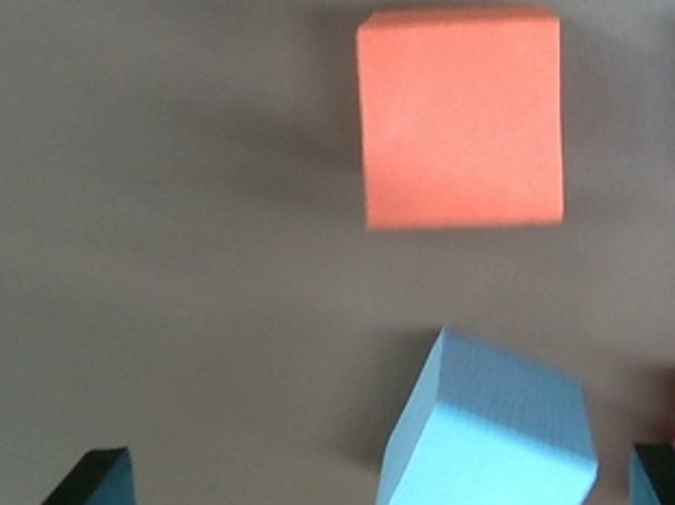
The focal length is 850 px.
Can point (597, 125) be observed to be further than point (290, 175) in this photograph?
No

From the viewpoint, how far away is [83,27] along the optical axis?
1.034 feet

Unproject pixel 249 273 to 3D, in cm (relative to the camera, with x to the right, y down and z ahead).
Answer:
(-3.4, 0.7, 34.0)

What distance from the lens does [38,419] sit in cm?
38.0

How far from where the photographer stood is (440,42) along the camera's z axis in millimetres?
234

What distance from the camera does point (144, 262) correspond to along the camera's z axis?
1.135ft

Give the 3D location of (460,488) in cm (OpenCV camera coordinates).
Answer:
(4.2, 7.8, 28.8)

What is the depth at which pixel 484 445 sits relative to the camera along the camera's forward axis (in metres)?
0.282

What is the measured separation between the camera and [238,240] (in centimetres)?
33.6

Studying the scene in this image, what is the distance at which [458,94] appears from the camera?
23.9cm

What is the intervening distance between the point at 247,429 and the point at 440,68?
191mm

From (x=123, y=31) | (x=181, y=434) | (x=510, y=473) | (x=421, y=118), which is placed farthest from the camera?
(x=181, y=434)

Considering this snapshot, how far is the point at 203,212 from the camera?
334mm

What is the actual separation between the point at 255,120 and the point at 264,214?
0.037 meters

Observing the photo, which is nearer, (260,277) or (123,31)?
(123,31)

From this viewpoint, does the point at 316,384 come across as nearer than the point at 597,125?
No

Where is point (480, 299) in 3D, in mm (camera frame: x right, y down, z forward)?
(56, 18, 329)

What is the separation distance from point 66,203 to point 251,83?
90mm

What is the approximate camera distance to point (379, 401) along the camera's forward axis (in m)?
0.351

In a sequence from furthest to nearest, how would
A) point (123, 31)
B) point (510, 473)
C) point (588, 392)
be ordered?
point (588, 392), point (123, 31), point (510, 473)

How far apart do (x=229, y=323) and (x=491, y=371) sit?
106 millimetres

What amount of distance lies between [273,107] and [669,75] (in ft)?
0.476

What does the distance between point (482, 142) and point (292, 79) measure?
3.69 inches
